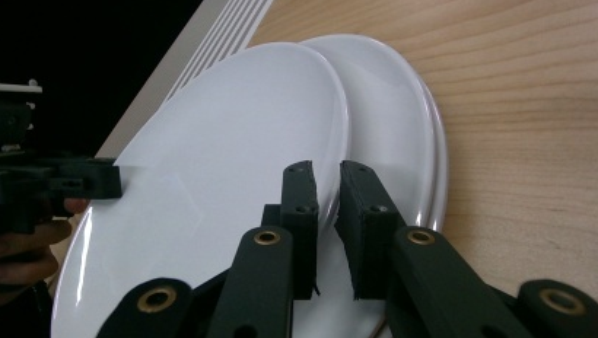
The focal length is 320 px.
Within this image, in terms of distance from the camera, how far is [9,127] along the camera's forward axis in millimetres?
247

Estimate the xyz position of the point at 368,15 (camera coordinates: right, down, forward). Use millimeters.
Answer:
(46, -102, 208)

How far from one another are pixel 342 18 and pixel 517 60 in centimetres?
13.6

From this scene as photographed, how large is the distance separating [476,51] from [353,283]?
0.118 meters

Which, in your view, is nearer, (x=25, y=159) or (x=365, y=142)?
(x=365, y=142)

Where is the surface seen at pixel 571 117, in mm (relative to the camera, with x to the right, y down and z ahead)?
(87, -16, 100)

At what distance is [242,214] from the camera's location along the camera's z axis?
0.169 metres

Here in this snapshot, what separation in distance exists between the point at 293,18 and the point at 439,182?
0.793ft

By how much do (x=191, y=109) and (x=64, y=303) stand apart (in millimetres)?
141

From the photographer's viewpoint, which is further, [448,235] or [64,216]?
[64,216]

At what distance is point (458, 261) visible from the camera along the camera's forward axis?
0.058 m

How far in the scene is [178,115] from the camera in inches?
8.87

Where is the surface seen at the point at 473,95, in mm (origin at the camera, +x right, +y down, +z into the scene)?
(70, -30, 127)

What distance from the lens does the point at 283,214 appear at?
0.072m

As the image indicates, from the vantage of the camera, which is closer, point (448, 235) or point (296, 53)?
point (448, 235)

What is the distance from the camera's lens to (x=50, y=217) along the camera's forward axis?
256 millimetres

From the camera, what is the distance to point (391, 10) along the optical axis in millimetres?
193

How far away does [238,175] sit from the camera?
18.4 cm

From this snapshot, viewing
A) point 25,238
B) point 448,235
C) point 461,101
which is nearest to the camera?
point 448,235

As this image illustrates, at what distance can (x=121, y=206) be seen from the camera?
0.721 feet

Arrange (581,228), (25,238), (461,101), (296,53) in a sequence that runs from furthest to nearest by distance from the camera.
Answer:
(25,238)
(296,53)
(461,101)
(581,228)

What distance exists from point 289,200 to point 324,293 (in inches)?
1.20

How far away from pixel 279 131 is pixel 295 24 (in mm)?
147
